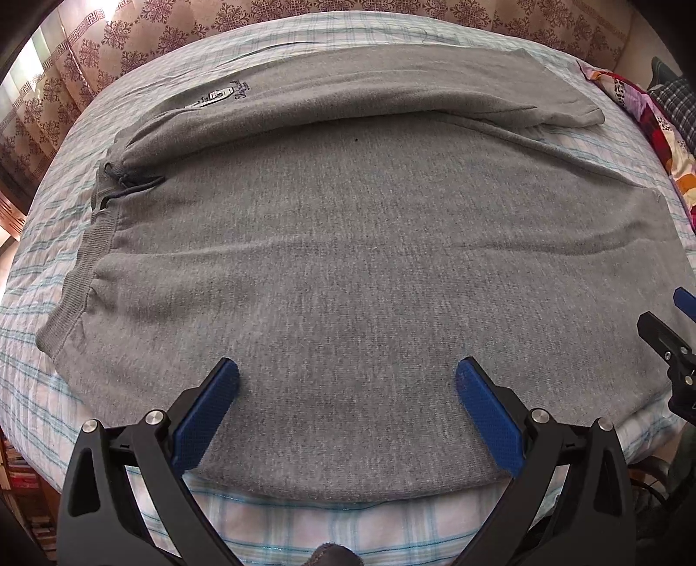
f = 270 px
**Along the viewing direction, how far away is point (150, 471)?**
4.0 cm from the camera.

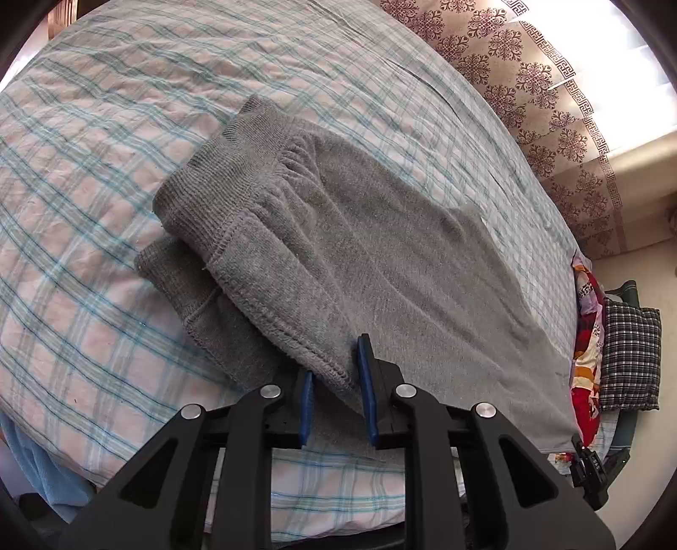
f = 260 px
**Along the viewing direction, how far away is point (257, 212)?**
10.9 cm from the camera.

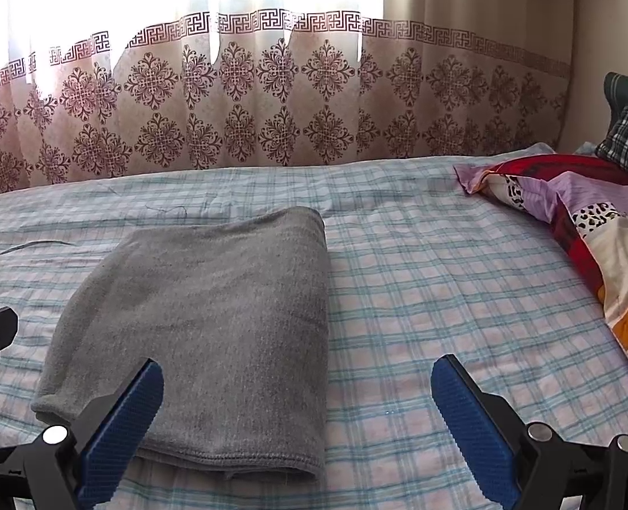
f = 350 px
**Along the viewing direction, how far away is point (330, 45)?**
69.1 cm from the camera.

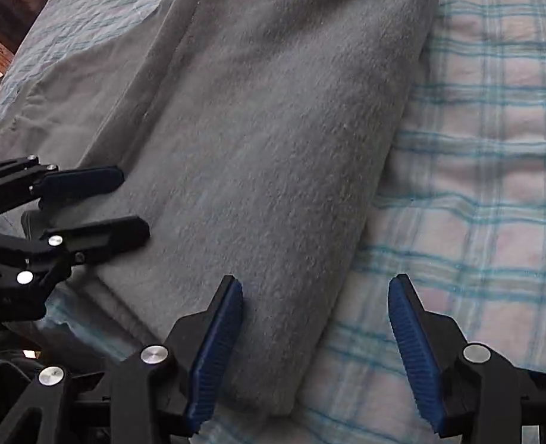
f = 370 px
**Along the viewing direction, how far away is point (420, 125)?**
16.1 cm from the camera.

